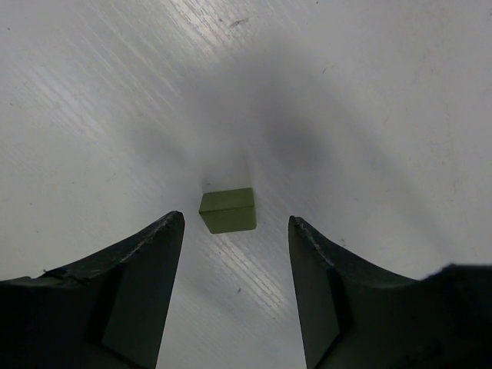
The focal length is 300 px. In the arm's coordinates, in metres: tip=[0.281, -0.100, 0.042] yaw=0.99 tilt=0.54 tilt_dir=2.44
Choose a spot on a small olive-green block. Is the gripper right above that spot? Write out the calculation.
Small olive-green block: pixel (227, 210)
Spot straight below the gripper: (233, 211)
Offset right in the picture ≈ -0.003 m
Offset up in the picture ≈ 0.001 m
Picture right, in the arm's axes = (cos(yaw), sin(yaw)) = (cos(0.99), sin(0.99)) = (0.549, 0.836)
Picture up, in the arm's axes = (-sin(yaw), cos(yaw)) = (-0.836, 0.549)
Move = offset right × picture right + offset up × picture up = -0.003 × (0.549, 0.836) + 0.001 × (-0.836, 0.549) = (-0.002, -0.002) m
New position = tip + move = (0.281, -0.100) + (-0.002, -0.002) = (0.279, -0.102) m
Length of the move = √((-0.002)² + (-0.002)²) = 0.003 m
Lined up (within 0.02 m)? 0.003 < 0.02, so yes
